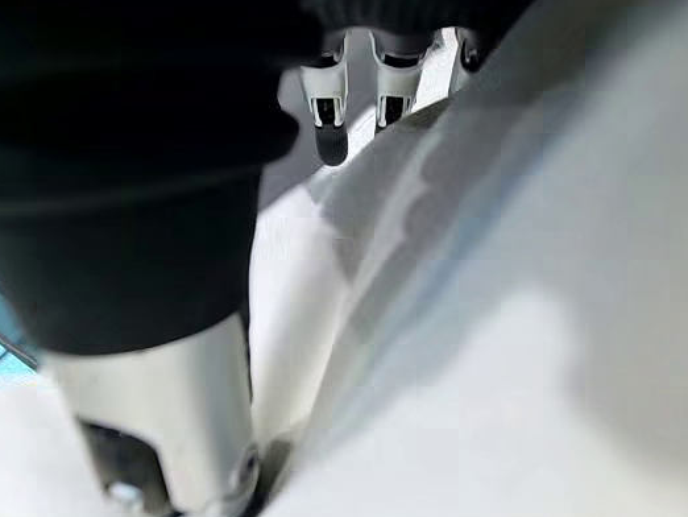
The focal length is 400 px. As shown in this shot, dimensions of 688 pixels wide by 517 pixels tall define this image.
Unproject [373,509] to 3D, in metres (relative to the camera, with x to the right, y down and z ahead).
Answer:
(0.005, 0.040, 0.064)

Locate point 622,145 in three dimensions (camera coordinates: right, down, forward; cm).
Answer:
(4.4, -1.8, 6.0)

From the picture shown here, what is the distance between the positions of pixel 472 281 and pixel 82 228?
0.057 m

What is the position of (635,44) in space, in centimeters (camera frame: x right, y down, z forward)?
(4.8, -3.5, 6.2)

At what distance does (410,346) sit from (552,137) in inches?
1.70

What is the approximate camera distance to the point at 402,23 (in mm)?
65

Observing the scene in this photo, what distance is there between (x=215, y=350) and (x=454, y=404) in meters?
0.039

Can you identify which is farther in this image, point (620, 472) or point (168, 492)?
point (168, 492)

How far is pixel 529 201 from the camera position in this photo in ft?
0.214

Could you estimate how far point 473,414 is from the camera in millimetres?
61

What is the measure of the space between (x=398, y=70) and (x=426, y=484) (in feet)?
0.444

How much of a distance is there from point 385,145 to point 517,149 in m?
0.050

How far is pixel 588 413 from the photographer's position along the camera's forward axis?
5.4 cm

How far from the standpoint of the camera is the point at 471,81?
77mm

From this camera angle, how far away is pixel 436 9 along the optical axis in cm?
6.4

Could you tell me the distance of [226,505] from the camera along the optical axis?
74 millimetres

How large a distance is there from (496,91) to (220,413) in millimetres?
75

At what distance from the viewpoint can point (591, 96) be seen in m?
0.064

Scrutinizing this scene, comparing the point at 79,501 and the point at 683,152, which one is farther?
the point at 79,501

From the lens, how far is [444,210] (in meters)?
0.074

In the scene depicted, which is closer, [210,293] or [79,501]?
[210,293]
